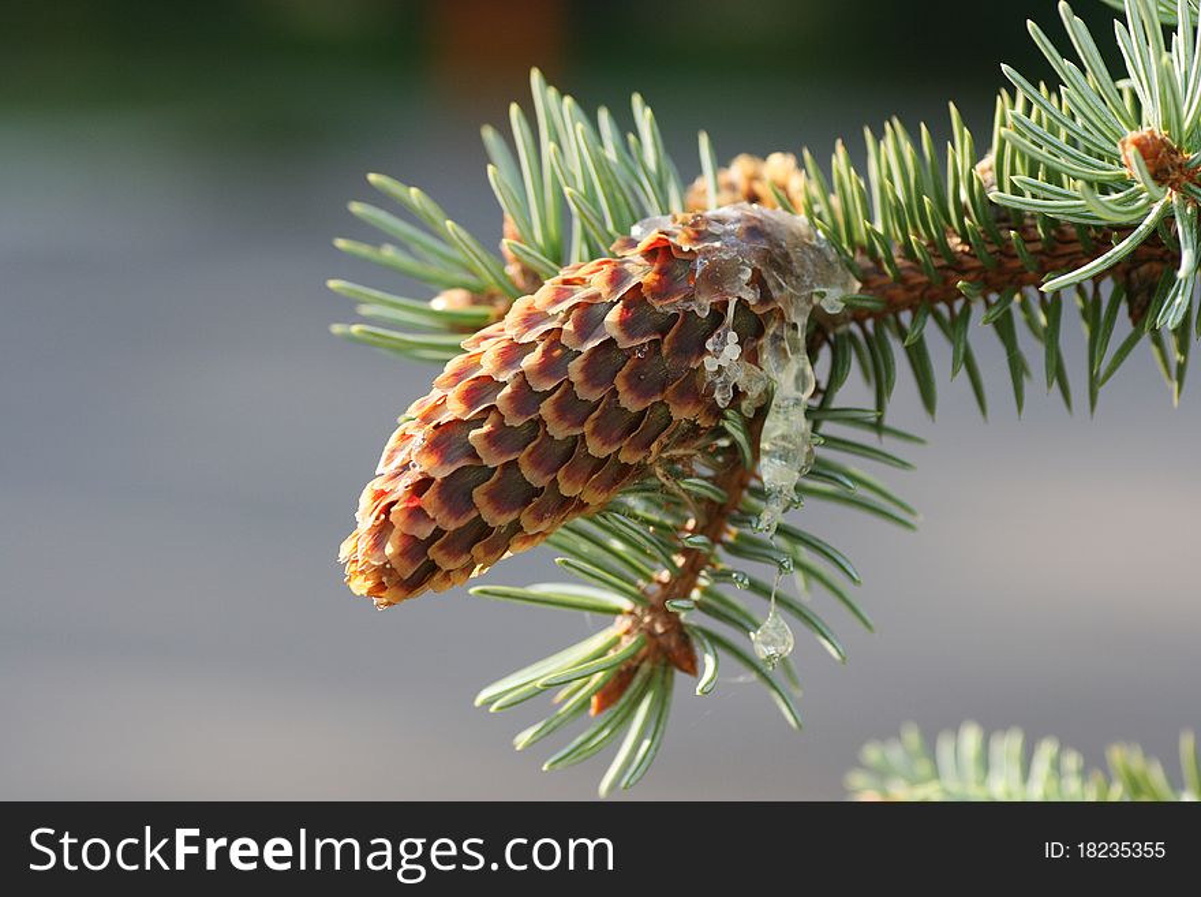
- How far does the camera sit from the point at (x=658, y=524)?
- 26.6 cm
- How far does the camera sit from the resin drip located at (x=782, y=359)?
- 25.2 cm
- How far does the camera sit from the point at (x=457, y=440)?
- 23.5 cm
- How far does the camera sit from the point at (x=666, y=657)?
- 27.2 cm
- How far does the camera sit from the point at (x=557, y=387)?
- 23.7 cm
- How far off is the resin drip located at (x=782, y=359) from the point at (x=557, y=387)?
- 3.2 cm
